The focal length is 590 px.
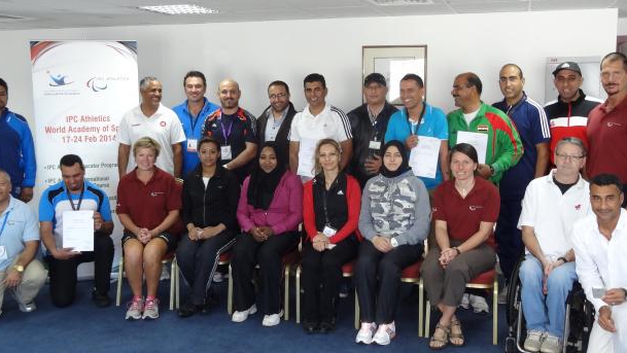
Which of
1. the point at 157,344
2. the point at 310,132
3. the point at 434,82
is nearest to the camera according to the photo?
the point at 157,344

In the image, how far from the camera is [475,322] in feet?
13.8

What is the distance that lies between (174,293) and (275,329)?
97 centimetres

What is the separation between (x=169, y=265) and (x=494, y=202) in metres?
2.90

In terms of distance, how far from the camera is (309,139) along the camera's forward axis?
4687 mm

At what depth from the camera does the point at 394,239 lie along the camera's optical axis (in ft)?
13.0

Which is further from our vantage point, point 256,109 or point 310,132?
point 256,109

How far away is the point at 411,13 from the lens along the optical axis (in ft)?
19.5

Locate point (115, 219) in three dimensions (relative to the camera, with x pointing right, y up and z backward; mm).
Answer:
(-1892, -413, -5657)

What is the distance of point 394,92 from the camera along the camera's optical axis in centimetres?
622

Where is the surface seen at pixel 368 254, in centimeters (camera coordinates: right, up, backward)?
(37, -52, -394)

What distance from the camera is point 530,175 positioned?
14.8 ft

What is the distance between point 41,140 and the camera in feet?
17.2

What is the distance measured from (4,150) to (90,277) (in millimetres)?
1352

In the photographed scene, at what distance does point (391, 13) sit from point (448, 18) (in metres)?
0.59

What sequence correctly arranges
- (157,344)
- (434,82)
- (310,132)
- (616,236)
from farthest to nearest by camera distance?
(434,82), (310,132), (157,344), (616,236)

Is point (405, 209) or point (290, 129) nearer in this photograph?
point (405, 209)

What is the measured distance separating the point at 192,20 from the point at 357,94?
1.99m

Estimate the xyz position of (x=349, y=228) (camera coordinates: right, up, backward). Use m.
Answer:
(0.25, -0.37, -4.14)

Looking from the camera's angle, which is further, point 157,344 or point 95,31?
point 95,31

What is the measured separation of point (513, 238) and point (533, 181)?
0.95 meters

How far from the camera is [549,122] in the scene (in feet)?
15.0

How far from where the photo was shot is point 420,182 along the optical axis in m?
4.03
